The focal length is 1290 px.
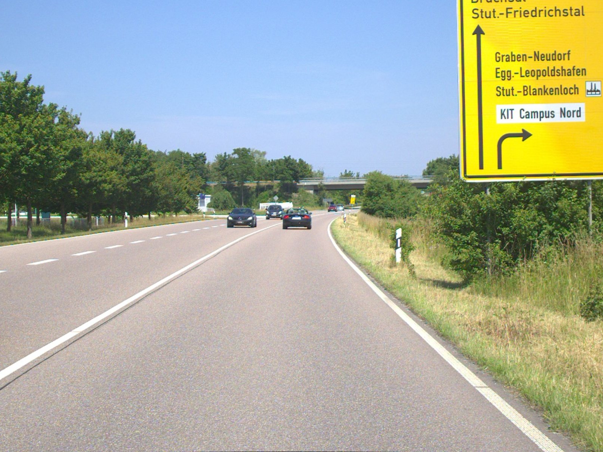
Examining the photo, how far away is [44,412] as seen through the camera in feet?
30.5

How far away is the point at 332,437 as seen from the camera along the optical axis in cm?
836

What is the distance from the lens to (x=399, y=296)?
21.2 meters

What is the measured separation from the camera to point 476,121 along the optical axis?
74.8ft

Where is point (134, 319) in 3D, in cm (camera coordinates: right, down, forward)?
(-215, 120, 1661)

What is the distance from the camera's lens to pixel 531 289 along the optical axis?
2106cm

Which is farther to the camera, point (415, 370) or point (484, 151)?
point (484, 151)

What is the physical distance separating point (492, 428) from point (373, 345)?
5.17 m

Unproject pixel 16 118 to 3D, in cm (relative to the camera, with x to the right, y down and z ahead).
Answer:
(-1399, -523, 6330)

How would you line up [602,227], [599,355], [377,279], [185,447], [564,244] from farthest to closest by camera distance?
1. [377,279]
2. [602,227]
3. [564,244]
4. [599,355]
5. [185,447]

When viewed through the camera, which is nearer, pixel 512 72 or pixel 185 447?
pixel 185 447

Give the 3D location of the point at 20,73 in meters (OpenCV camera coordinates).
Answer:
(-14.45, -7.78, 66.12)

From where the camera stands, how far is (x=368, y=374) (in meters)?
11.5

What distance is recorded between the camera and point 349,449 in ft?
26.3

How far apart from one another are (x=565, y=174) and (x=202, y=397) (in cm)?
1389

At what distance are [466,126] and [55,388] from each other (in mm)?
13555

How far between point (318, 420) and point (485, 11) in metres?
14.9

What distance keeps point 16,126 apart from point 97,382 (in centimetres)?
4658

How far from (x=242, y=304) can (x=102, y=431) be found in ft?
35.0

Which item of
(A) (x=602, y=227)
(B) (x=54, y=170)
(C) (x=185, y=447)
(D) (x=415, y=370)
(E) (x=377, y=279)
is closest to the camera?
(C) (x=185, y=447)

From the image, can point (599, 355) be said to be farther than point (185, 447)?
Yes

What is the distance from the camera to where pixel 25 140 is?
205ft

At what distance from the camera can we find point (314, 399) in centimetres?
1008
